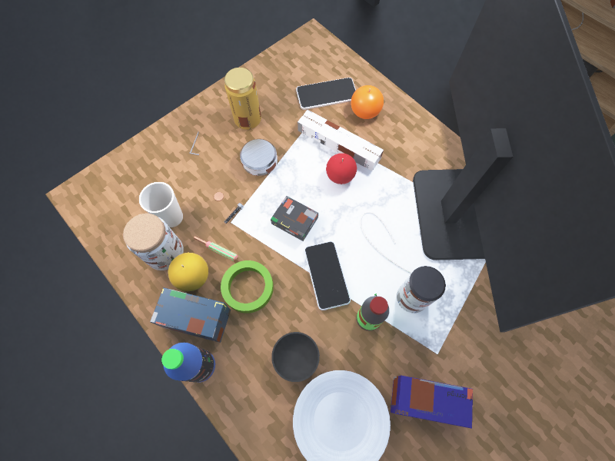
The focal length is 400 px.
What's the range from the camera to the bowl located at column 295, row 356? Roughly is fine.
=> approx. 80 cm
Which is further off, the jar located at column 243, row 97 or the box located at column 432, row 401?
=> the jar
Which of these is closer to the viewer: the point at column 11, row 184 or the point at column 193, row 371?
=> the point at column 193, row 371
